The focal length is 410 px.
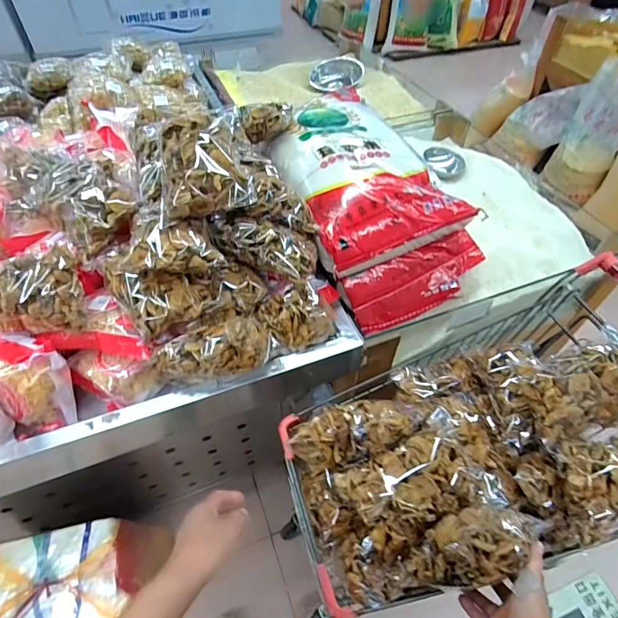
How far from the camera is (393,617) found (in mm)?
1122

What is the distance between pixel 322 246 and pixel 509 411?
45.0cm

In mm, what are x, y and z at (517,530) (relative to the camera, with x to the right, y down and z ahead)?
(266, 283, 523)

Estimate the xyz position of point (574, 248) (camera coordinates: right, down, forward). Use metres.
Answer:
(0.766, -0.175, 1.185)

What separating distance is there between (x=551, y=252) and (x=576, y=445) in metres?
0.632

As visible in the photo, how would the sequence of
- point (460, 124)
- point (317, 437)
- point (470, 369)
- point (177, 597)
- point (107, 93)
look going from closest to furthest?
point (177, 597) → point (317, 437) → point (470, 369) → point (107, 93) → point (460, 124)

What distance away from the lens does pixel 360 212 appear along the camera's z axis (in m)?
0.787

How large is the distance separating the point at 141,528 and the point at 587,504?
95.5 centimetres

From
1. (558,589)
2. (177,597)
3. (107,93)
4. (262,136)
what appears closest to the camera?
(177,597)

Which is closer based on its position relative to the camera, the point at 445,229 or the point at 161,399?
the point at 161,399

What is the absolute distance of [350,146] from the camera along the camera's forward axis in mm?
863

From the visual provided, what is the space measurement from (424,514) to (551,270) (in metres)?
0.756

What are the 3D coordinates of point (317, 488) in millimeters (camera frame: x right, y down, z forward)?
(15, 318, 728)

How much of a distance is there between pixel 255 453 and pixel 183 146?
941mm

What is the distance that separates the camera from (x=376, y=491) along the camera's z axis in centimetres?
61.6

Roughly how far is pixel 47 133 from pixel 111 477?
897 mm

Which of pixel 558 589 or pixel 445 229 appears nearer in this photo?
pixel 445 229

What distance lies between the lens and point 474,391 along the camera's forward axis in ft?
2.623

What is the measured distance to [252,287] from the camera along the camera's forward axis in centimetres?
75.6

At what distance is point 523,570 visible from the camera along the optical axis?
49.9cm

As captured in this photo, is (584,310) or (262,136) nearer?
(584,310)

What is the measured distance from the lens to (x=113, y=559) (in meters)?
0.884

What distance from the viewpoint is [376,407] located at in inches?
26.08
